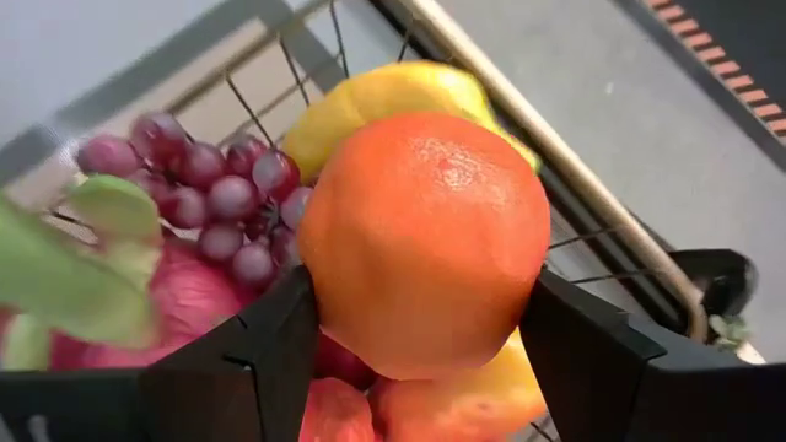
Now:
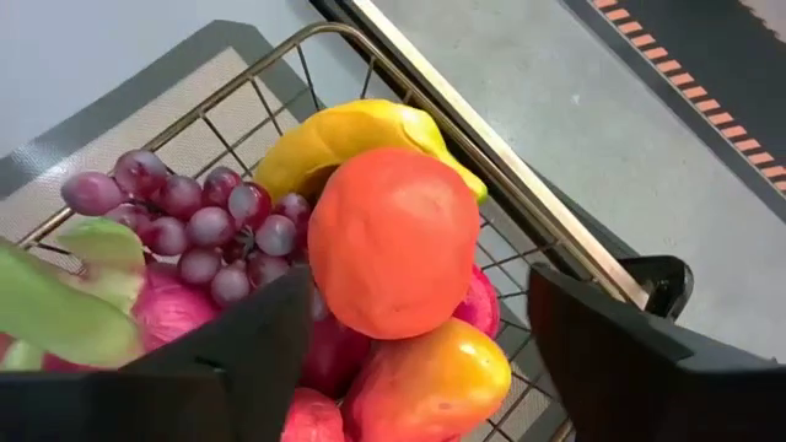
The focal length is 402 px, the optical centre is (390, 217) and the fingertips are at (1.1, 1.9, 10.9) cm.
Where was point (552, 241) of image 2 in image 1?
[595, 229]
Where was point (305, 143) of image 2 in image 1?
[336, 109]
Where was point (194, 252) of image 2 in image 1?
[215, 226]
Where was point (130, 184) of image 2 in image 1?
[147, 149]
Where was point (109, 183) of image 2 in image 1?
[125, 147]
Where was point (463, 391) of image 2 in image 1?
[503, 391]
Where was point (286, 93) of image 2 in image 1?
[315, 60]
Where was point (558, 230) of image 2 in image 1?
[603, 218]
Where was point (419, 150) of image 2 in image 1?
[463, 116]
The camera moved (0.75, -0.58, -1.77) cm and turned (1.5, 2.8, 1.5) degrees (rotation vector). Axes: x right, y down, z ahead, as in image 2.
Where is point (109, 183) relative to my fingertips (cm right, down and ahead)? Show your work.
Match in image 1: (125, 147)
Lens distortion: small
Corrected for the turn = (125, 147) rotated by (-1.5, -2.8, -1.5) degrees = (95, 163)
Disparity in y = 163 - 183 = -20 px
Pixels from centre = 163 - 217 = -54 px
Depth = (focal length * move down - pixels from centre * move ahead) / disparity = (402 * (-0.58) - (-54) * (-1.77)) / (-20) = (-233.16 - 95.58) / (-20) = -328.74 / (-20) = 16.4 cm
Right of the camera = (x - centre x) * depth / focal length = (109 - 390) * 16.4 / 402 = -11.5 cm
Down from the camera = (y - centre y) * depth / focal length = (183 - 217) * 16.4 / 402 = -1.4 cm
Offset = (right, down, depth) - fingertips = (-11.5, -1.4, 16.4) - (1.1, 1.9, 10.9) = (-12.6, -3.3, 5.5) cm
Between the fingers? no
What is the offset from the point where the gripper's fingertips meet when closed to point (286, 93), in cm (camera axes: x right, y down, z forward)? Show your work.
Match in image 1: (315, 60)
Lens distortion: small, but the shift is too small to rely on once the turn is undone
Estimated depth ~ 31.4 cm
Right of the camera = (x - centre x) * depth / focal length = (286 - 390) * 31.4 / 402 = -8.1 cm
Down from the camera = (y - centre y) * depth / focal length = (93 - 217) * 31.4 / 402 = -9.7 cm
Offset = (right, down, depth) - fingertips = (-8.1, -9.7, 31.4) - (1.1, 1.9, 10.9) = (-9.2, -11.6, 20.5) cm
Between the fingers? no
